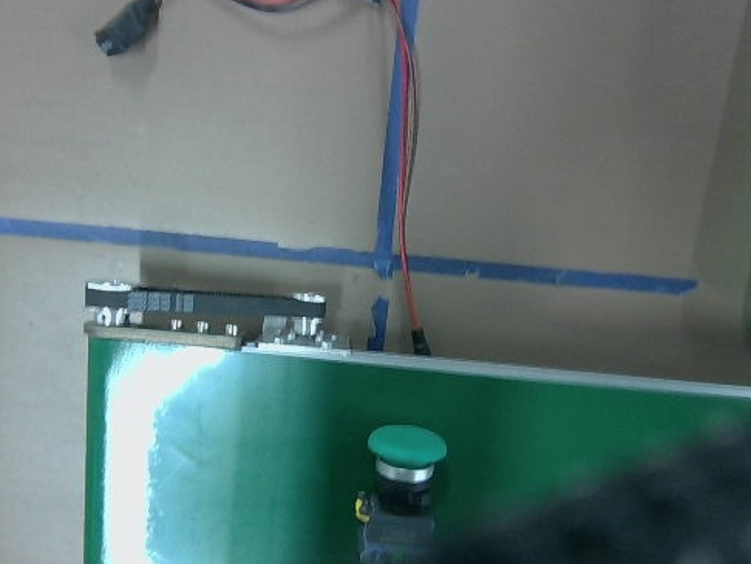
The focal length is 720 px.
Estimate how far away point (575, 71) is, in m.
0.400
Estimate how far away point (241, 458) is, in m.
0.372
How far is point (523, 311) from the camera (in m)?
0.428
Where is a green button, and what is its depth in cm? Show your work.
Location: (408, 447)
Opposite edges: (368, 447), (445, 447)
Span in pixels = 445 − 368 = 77 px
Real span ≈ 3.9 cm
Depth = focal length × real span / span in pixels = 720 × 3.9 / 77 = 36.5 cm
